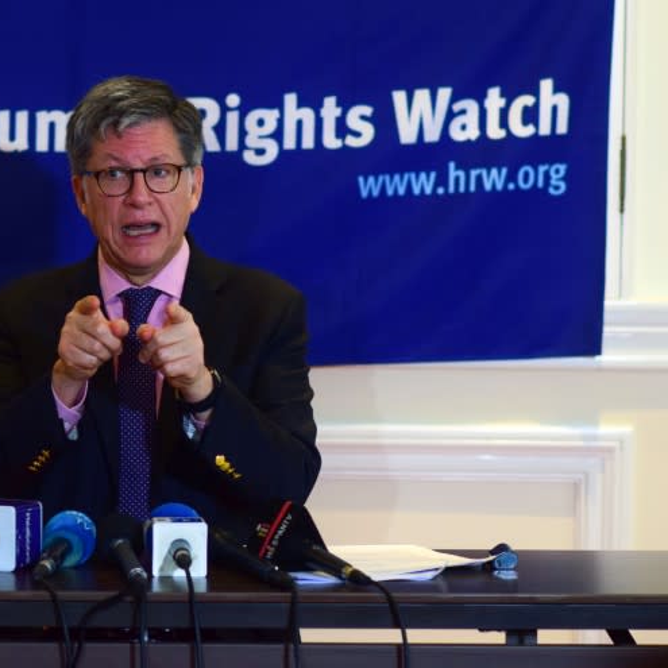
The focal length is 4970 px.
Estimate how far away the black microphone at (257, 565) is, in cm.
631.0
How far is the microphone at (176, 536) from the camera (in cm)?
627.7
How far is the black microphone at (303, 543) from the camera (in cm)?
632.8
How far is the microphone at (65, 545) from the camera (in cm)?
635.1
